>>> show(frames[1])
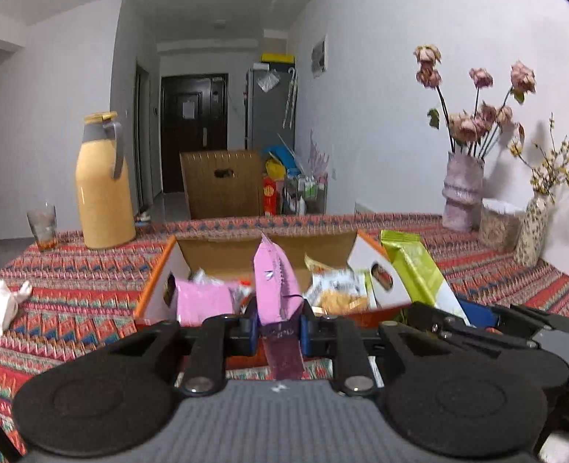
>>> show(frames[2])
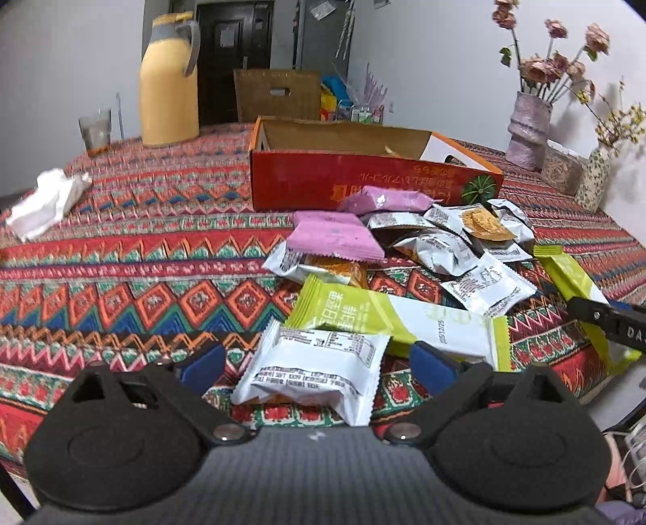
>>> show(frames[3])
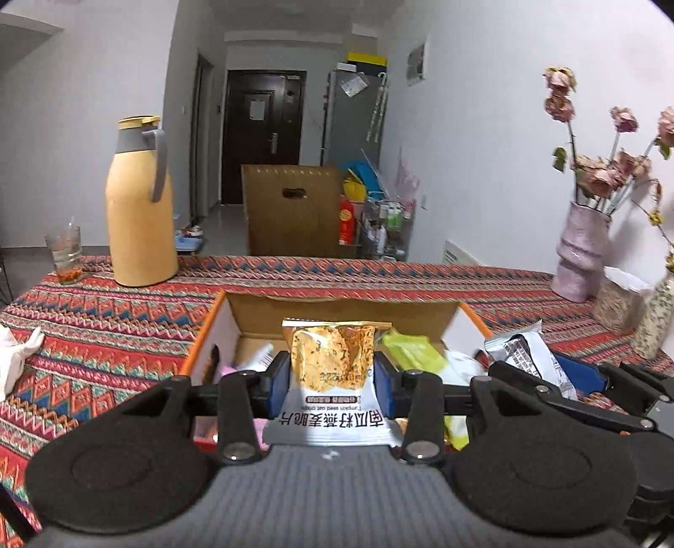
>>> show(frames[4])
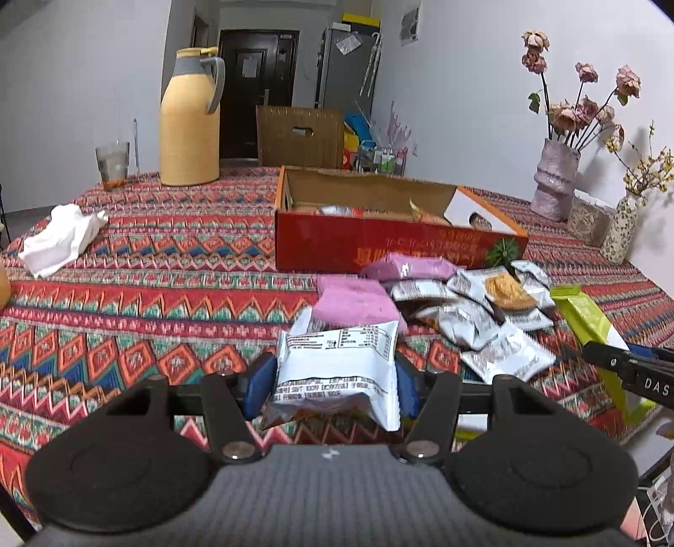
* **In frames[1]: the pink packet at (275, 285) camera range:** 12.7 centimeters.
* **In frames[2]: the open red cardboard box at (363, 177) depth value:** 32.0 centimeters.
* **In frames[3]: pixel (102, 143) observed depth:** 205.5 centimeters.
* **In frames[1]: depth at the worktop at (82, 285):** 38.6 centimeters.
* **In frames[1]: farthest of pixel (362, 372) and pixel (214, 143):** Pixel (214, 143).
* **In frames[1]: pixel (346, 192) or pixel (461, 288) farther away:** Pixel (346, 192).
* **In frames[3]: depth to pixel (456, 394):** 9.3 centimeters.
